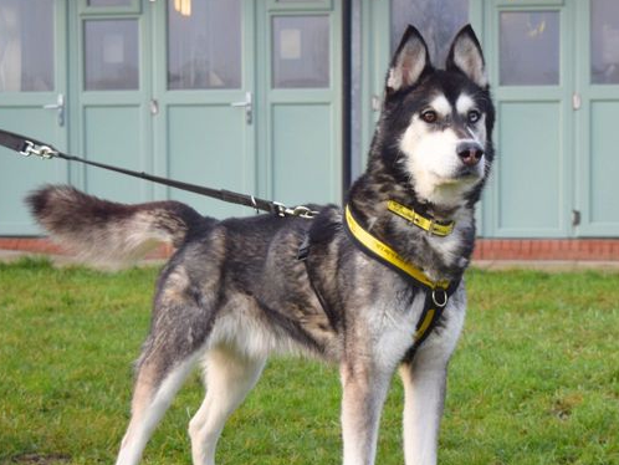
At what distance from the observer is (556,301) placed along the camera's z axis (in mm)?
8070

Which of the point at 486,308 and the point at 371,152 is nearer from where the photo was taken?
the point at 371,152

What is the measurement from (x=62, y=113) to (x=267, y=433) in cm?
758

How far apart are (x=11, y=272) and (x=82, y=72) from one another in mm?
2877

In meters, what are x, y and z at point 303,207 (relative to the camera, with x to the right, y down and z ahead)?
(-0.02, -0.09, 4.20)

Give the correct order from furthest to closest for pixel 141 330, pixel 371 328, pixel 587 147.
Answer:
pixel 587 147 > pixel 141 330 > pixel 371 328

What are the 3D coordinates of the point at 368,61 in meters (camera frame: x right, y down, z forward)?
(0.58, -1.68, 11.44)

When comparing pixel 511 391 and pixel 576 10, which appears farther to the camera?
pixel 576 10

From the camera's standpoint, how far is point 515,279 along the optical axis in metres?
9.11

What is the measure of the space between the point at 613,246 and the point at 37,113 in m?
5.90

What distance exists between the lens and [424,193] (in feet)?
11.7

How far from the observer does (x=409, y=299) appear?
3.50m

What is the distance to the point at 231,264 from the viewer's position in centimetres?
389

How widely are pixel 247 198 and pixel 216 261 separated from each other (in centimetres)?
54

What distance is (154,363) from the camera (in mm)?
3819

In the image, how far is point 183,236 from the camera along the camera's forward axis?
402cm

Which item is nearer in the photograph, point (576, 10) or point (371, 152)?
point (371, 152)

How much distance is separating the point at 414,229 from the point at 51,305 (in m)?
5.18

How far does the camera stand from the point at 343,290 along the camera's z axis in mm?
3609

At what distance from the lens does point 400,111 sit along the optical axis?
3616mm

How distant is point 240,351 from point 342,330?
57 centimetres

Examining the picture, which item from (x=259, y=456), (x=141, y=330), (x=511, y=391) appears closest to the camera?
(x=259, y=456)

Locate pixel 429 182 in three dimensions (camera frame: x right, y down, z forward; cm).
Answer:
(36, -15, 352)
